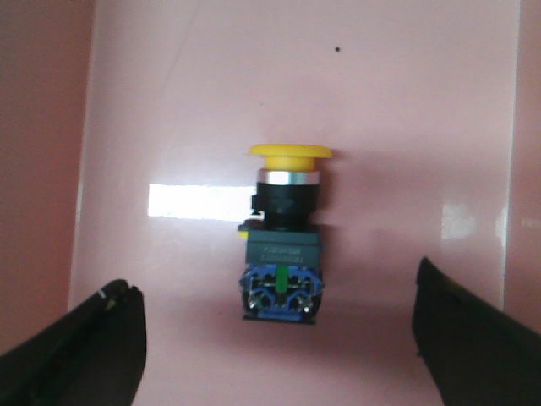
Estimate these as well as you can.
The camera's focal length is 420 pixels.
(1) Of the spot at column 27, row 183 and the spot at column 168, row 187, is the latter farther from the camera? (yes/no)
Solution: Yes
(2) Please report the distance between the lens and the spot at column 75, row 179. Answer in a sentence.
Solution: From where the picture was taken, the spot at column 75, row 179 is about 22.3 centimetres away.
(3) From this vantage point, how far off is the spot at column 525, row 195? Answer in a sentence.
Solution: From the viewpoint of this photo, the spot at column 525, row 195 is 18.9 centimetres away.
